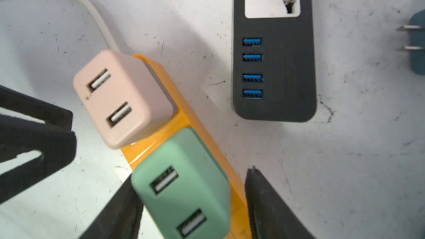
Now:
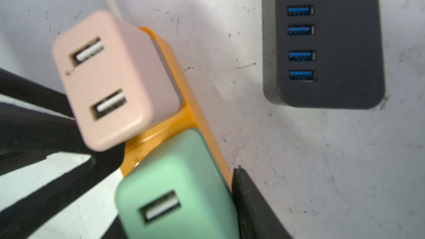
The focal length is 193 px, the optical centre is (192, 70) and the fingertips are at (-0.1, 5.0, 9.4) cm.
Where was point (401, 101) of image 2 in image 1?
[344, 116]
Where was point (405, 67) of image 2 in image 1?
[348, 87]
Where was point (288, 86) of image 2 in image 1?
[241, 103]
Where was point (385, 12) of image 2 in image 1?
[331, 41]
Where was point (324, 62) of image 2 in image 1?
[269, 83]
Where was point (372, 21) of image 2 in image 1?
[307, 52]
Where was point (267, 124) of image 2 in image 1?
[233, 133]
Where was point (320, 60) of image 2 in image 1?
[266, 82]
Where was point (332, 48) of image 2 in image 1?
[276, 73]
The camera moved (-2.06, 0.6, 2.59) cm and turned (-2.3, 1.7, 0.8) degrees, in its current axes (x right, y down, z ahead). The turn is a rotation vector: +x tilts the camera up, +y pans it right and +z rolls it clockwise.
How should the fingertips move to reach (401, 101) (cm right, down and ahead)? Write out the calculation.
Same point in image 1: (344, 116)
Lens distortion: small
Without the rotation = (344, 116) rotated by (2.3, -1.7, -0.8) degrees = (334, 105)
Shift in x = 334 - 401 = -67 px
Pixels from centre = 334 - 192 = 142 px
Depth = (focal length * move right - pixels from centre * move ahead) / shift = (193 * (-2.06) - 142 * 2.59) / (-67) = (-397.58 - 367.78) / (-67) = -765.36 / (-67) = 11.4 cm
Right of the camera = (x - centre x) * depth / focal length = (401 - 192) * 11.4 / 193 = 12.3 cm
Down from the camera = (y - centre y) * depth / focal length = (101 - 70) * 11.4 / 193 = 1.8 cm
Offset = (right, down, depth) - fingertips = (12.3, 1.8, 11.4) - (-0.1, 5.0, 9.4) = (12.4, -3.2, 2.0) cm
Would closing now pinch that exact spot? no
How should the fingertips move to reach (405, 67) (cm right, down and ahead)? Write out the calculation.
Same point in image 1: (348, 87)
Lens distortion: small
Without the rotation = (348, 87) rotated by (2.3, -1.7, -0.8) degrees = (339, 77)
Shift in x = 339 - 405 = -66 px
Pixels from centre = 339 - 192 = 147 px
Depth = (focal length * move right - pixels from centre * move ahead) / shift = (193 * (-2.06) - 147 * 2.59) / (-66) = (-397.58 - 380.73) / (-66) = -778.31 / (-66) = 11.8 cm
Right of the camera = (x - centre x) * depth / focal length = (405 - 192) * 11.8 / 193 = 13.0 cm
Down from the camera = (y - centre y) * depth / focal length = (67 - 70) * 11.8 / 193 = -0.2 cm
Offset = (right, down, depth) - fingertips = (13.0, -0.2, 11.8) - (-0.1, 5.0, 9.4) = (13.1, -5.2, 2.4) cm
Would closing now pinch that exact spot? no
